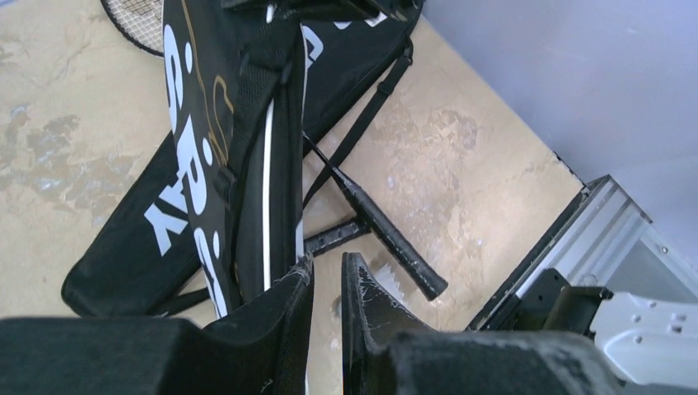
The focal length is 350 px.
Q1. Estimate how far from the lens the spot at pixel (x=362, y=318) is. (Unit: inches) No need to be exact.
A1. 3 in

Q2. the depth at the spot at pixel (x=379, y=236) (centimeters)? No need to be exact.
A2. 42 cm

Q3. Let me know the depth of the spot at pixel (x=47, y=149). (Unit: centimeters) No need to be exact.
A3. 41 cm

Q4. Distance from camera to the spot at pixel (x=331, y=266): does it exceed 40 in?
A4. No

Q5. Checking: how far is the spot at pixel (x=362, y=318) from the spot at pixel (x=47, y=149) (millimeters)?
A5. 494 mm

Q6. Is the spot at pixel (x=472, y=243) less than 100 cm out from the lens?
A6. Yes

